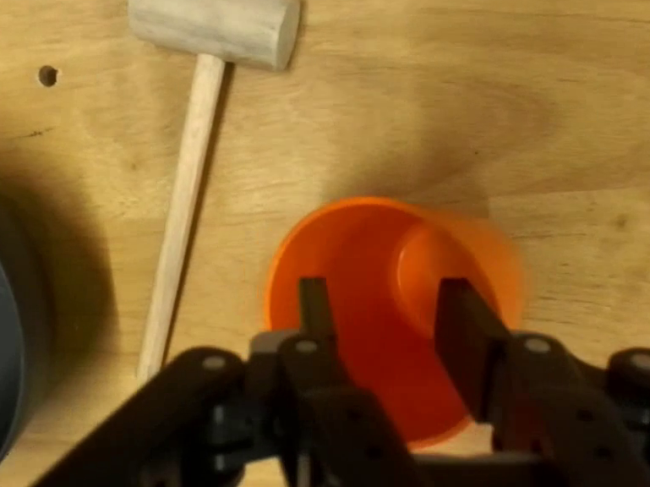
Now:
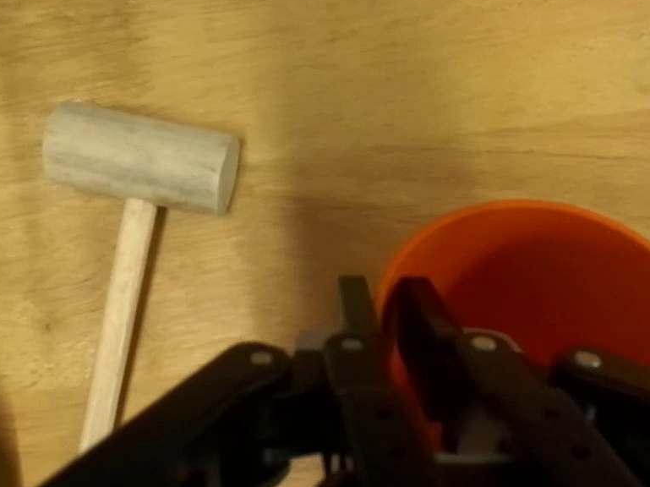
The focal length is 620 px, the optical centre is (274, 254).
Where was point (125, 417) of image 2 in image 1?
[196, 245]
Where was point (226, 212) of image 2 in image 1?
[286, 69]
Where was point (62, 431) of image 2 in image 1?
[146, 254]
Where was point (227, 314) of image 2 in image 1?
[283, 161]
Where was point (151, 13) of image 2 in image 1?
out of view
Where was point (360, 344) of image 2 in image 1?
on the gripper
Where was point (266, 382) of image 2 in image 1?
on the gripper
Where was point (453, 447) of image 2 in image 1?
on the gripper
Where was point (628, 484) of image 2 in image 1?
on the gripper
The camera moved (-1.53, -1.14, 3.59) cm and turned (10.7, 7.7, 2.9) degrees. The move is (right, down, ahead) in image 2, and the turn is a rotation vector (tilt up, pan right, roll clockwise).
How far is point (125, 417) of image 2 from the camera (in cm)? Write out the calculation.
Match in image 1: (196, 245)
Lens distortion: small
With the camera's turn undone = (196, 245) rotated by (-10.7, -7.7, -2.9) degrees = (110, 370)
Parallax in y = 370 − 417 = -47 px
Pixels from centre = 370 − 254 = 116 px
Depth = (focal length × move down − pixels from centre × move ahead) / parallax = (620 × (-1.14) − 116 × 3.59) / (-47) = (-706.8 − 416.44) / (-47) = -1123.24 / (-47) = 23.9 cm
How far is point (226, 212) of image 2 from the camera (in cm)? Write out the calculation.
Match in image 1: (286, 69)
Lens distortion: small
With the camera's turn undone = (286, 69) rotated by (-10.7, -7.7, -2.9) degrees = (197, 191)
Parallax in x = 197 − 226 = -29 px
Pixels from centre = 197 − 274 = -77 px
Depth = (focal length × move right − pixels from centre × move ahead) / parallax = (620 × (-1.53) − (-77) × 3.59) / (-29) = (-948.6 − (-276.43)) / (-29) = -672.17 / (-29) = 23.2 cm
